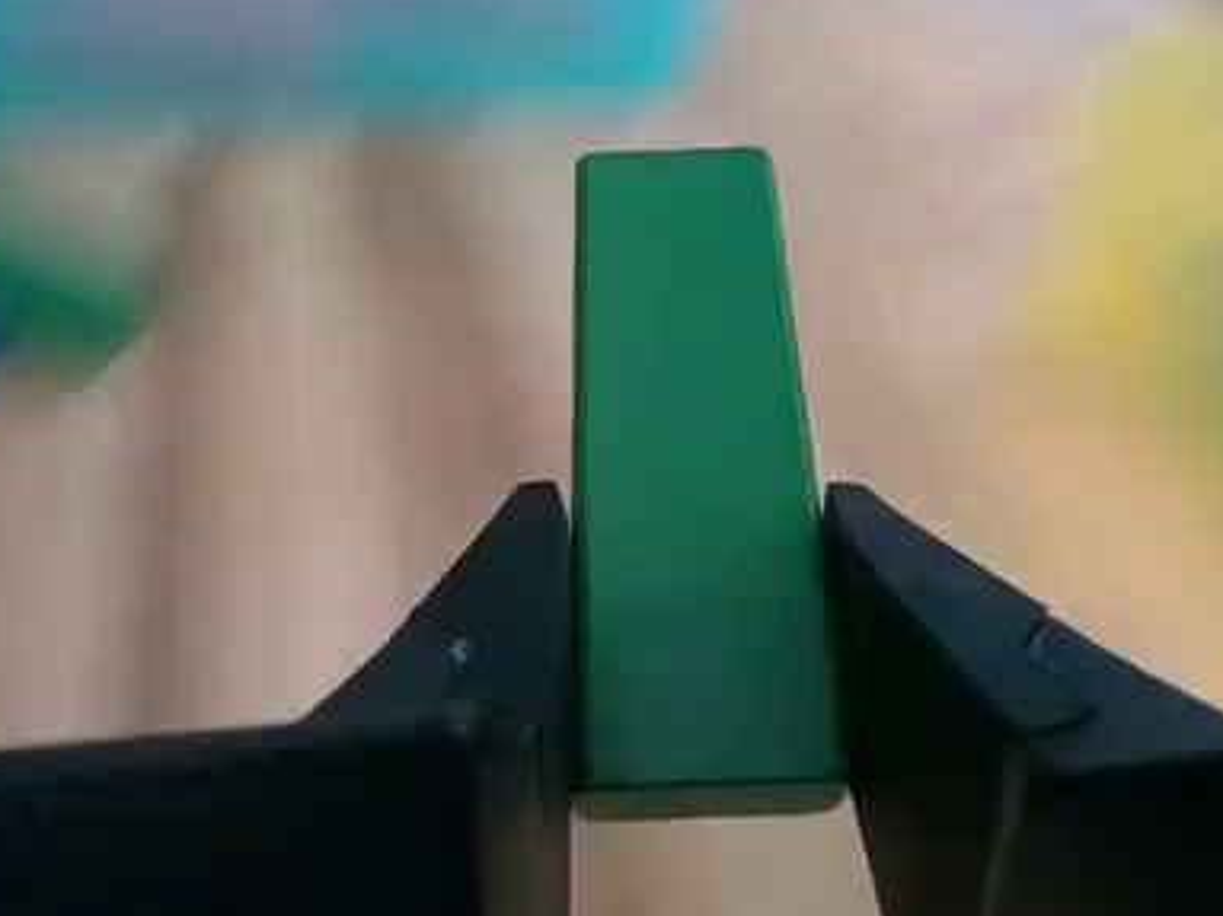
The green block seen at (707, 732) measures 2.2 centimetres across.
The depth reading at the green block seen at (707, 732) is 8.4 centimetres.
